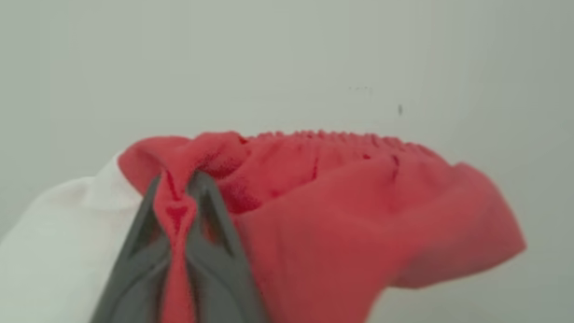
Camera distance of the point at (30, 80)?
Options: 36.5 cm | 72.6 cm
Answer:
36.5 cm
Looking at this photo, what's the depth of the point at (568, 238)?
Options: 26.5 cm | 48.3 cm | 14.6 cm | 87.9 cm
Answer:
48.3 cm
How far away does the point at (161, 106) sit from the point where this was shot?
Options: 195.2 cm | 114.2 cm | 66.9 cm | 39.1 cm
Answer:
39.1 cm
How far is the point at (562, 295) from where the picture was taken?
Options: 29.9 cm | 49.9 cm | 139.3 cm | 83.4 cm
Answer:
49.9 cm
Check which of the point at (118, 44) and the point at (563, 154) is farther from the camera.
Options: the point at (563, 154) | the point at (118, 44)
Answer:
the point at (563, 154)
So how far away from us is the point at (382, 81) in this picture?
Options: 22.4 cm | 41.8 cm
Answer:
41.8 cm
